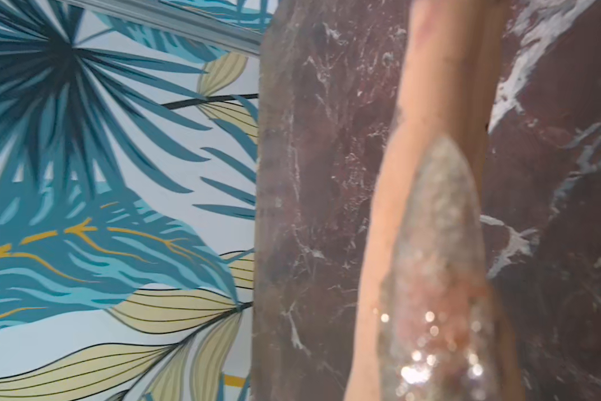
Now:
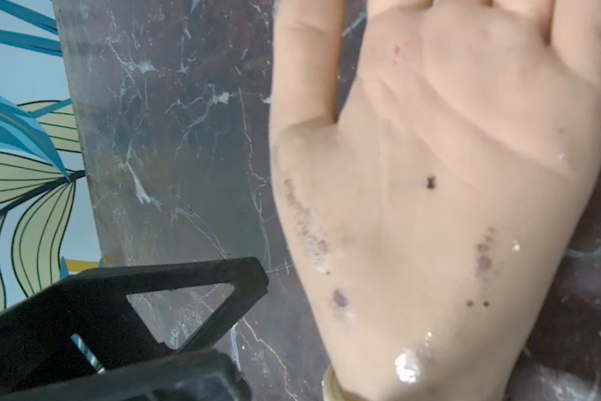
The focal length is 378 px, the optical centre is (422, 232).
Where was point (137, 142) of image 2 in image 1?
[300, 302]
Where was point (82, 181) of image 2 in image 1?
[248, 312]
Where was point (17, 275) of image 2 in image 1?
[192, 385]
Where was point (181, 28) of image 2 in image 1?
[349, 240]
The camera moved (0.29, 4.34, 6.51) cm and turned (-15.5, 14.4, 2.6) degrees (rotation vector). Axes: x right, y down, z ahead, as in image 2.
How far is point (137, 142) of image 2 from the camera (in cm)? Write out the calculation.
In image 1: (300, 302)
Lens distortion: small, but non-square pixels can throw off triangulation
Depth by eye ≈ 33.2 cm
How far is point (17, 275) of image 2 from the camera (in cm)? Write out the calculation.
In image 1: (192, 385)
Lens distortion: small, but non-square pixels can throw off triangulation
Depth by eye ≈ 49.4 cm
